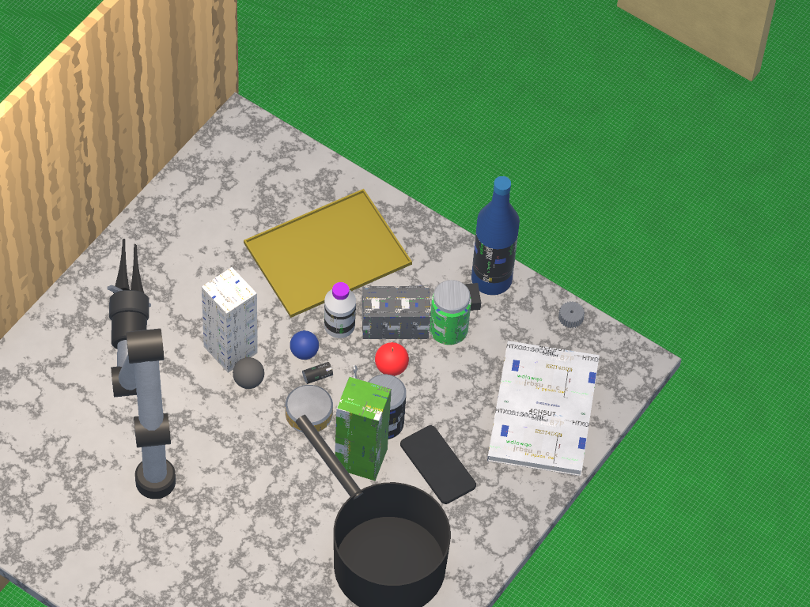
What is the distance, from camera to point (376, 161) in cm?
654.1

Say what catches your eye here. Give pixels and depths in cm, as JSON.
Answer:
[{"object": "jar", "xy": [450, 312], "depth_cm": 521.3}, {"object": "block", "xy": [475, 295], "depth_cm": 533.6}]

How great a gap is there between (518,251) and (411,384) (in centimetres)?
121.9

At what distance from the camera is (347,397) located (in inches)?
196.62

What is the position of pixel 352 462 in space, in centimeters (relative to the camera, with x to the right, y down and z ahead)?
(-9.2, 27.9, 511.5)

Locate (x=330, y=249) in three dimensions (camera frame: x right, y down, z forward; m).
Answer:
(-0.138, -0.100, 5.406)

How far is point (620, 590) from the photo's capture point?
5.972m

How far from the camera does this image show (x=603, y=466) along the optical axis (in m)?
6.130

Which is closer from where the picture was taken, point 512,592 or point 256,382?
point 256,382

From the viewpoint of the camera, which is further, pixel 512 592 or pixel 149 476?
pixel 512 592

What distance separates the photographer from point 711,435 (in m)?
6.182

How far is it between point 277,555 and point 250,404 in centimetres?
30.9

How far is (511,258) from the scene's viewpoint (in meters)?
5.290

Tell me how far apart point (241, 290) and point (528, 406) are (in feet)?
1.823

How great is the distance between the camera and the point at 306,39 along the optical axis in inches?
264.75

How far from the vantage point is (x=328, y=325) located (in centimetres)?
528.2

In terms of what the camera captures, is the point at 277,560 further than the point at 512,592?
No

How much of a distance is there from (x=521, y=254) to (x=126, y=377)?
1587 mm
